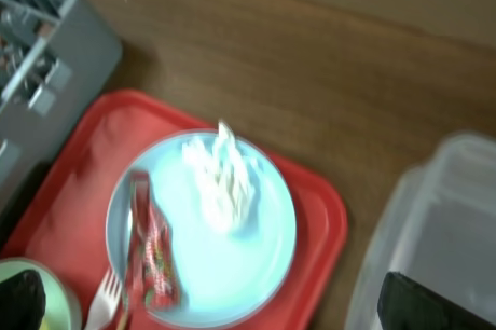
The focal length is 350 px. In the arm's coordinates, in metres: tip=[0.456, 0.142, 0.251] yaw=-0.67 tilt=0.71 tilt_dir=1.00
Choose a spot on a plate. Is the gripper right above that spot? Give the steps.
Plate: at (232, 266)
Spot straight below the gripper: (235, 266)
Gap right in the picture: about -0.003 m
Gap up in the picture: about 0.000 m
Picture right, in the arm's axes = (cos(yaw), sin(yaw)) = (cos(-0.67), sin(-0.67)) = (0.784, -0.621)
Picture up, in the arm's axes = (-sin(yaw), cos(yaw)) = (0.621, 0.784)
Move = gap right * picture right + gap up * picture up = -0.003 * (0.784, -0.621) + 0.000 * (0.621, 0.784) = (-0.002, 0.002) m
Target = tip + move = (0.456, 0.142) + (-0.002, 0.002) = (0.454, 0.144) m
Distance to move = sqrt((-0.002)^2 + 0.002^2) = 0.003 m
Lined up (within 0.02 m)? 0.003 < 0.02, so yes
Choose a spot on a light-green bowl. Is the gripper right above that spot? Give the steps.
Light-green bowl: at (62, 307)
Spot straight below the gripper: (235, 266)
Gap right in the picture: about -0.153 m
Gap up in the picture: about -0.036 m
Picture right, in the arm's axes = (cos(yaw), sin(yaw)) = (cos(-0.67), sin(-0.67)) = (0.784, -0.621)
Picture up, in the arm's axes = (-sin(yaw), cos(yaw)) = (0.621, 0.784)
Move = gap right * picture right + gap up * picture up = -0.153 * (0.784, -0.621) + (-0.036) * (0.621, 0.784) = (-0.142, 0.067) m
Target = tip + move = (0.456, 0.142) + (-0.142, 0.067) = (0.314, 0.209) m
Distance to move = sqrt((-0.142)^2 + 0.067^2) = 0.157 m
Lined up (within 0.02 m)? 0.157 >= 0.02, so no
